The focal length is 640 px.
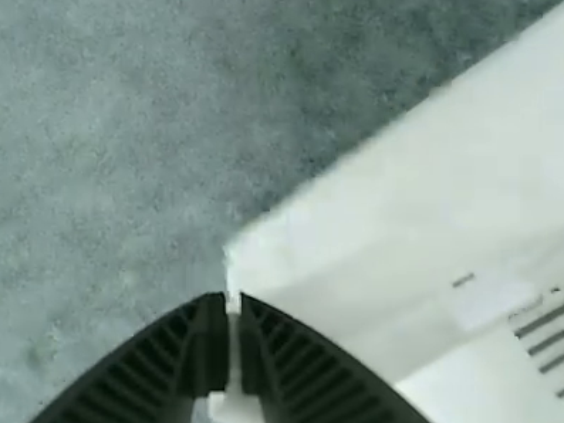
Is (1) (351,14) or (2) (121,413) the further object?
(1) (351,14)

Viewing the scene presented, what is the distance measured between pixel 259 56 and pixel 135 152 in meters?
0.052

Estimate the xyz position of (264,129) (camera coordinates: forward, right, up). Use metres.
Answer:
(0.202, -0.005, 0.026)

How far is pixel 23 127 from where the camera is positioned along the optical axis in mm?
221

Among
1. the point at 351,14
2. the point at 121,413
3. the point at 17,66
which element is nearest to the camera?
the point at 121,413

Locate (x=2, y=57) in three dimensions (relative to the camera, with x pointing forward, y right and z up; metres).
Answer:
(0.223, -0.098, 0.054)

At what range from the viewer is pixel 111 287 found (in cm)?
21.5

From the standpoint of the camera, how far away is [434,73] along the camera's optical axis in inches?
7.50

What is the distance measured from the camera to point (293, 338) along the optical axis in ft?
0.381

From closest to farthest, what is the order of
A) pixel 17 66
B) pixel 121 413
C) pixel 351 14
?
pixel 121 413 < pixel 351 14 < pixel 17 66

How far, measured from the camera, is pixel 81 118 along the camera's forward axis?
0.217m

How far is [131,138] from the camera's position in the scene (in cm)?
21.3

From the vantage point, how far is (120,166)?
214 millimetres

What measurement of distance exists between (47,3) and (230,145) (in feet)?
0.271

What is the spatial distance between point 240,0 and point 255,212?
68 mm

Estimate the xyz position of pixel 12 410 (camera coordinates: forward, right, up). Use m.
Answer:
(0.225, -0.095, -0.070)

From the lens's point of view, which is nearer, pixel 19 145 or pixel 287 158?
pixel 287 158

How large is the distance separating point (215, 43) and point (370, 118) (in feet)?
0.183

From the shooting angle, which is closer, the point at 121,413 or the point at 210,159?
the point at 121,413

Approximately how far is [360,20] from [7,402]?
176 millimetres

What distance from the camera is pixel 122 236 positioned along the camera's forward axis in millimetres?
214

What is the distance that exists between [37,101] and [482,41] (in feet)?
0.482

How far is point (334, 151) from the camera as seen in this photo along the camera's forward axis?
19.8 cm
